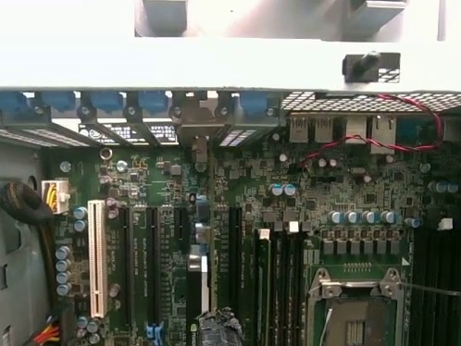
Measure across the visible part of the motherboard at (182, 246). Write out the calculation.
True size ~ 27.6 cm
Endpoints: (56, 242), (415, 254)
Size in pixels = sqrt((415 - 56)**2 + (254 - 242)**2) = 359 px
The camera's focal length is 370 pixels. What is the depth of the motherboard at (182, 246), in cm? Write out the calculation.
Distance from the camera = focal length * true size / size in pixels = 370 * 27.6 / 359 = 28.4 cm
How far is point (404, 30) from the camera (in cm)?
28.3
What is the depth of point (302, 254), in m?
0.273
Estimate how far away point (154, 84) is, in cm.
12.1
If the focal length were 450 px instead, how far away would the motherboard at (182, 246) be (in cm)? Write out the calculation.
Distance from the camera = focal length * true size / size in pixels = 450 * 27.6 / 359 = 34.6 cm
